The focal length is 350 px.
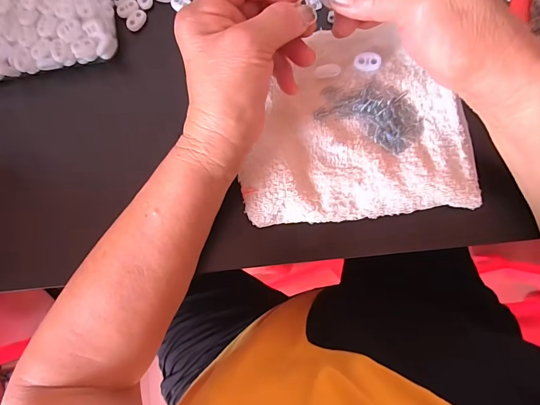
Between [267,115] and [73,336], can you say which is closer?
[73,336]

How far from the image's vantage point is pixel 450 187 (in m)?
0.28

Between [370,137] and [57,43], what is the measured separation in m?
0.30

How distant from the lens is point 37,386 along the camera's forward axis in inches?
8.84

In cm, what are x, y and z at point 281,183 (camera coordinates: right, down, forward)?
(0.9, -1.6, 28.1)

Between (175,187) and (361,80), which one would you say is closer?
(175,187)

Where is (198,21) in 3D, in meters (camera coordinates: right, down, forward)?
(-0.045, -0.111, 0.210)

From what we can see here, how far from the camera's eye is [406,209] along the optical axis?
0.29 metres

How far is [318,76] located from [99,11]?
0.22m

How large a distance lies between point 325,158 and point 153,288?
6.73 inches

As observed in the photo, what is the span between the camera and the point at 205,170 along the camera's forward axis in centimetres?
23.2

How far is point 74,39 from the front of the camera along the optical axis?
0.31 meters

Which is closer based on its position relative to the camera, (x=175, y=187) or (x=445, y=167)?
(x=175, y=187)

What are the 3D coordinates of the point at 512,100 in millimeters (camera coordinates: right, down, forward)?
(144, -61, 221)

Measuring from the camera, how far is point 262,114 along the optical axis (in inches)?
9.11

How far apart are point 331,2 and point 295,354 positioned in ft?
0.82

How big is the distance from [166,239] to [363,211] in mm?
160

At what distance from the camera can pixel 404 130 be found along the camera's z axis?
0.30 meters

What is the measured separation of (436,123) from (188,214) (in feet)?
0.71

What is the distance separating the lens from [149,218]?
0.763 feet

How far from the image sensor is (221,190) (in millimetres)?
252
